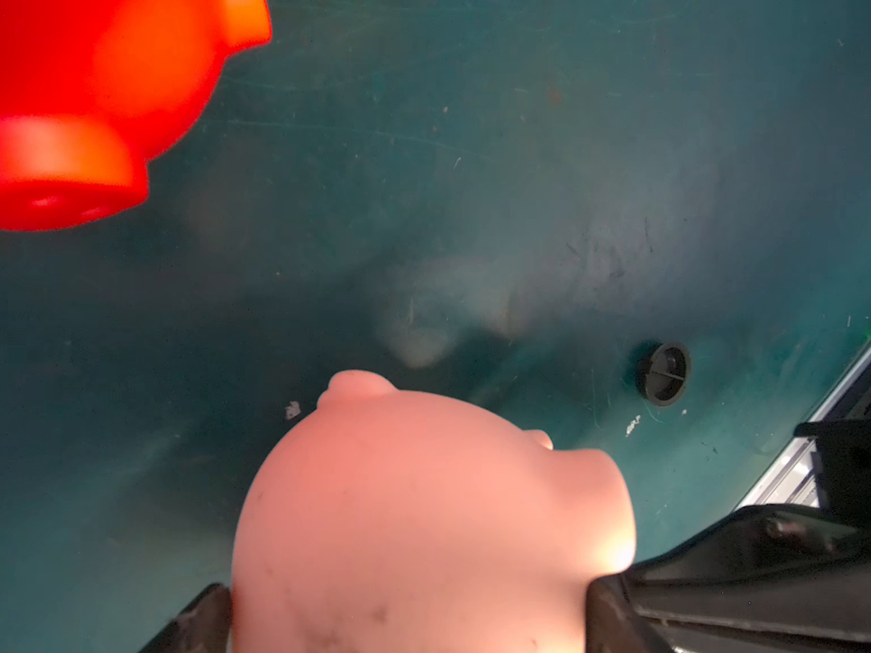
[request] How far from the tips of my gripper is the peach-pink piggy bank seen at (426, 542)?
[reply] 0.020 meters.
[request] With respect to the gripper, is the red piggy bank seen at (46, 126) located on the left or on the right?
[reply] Left.
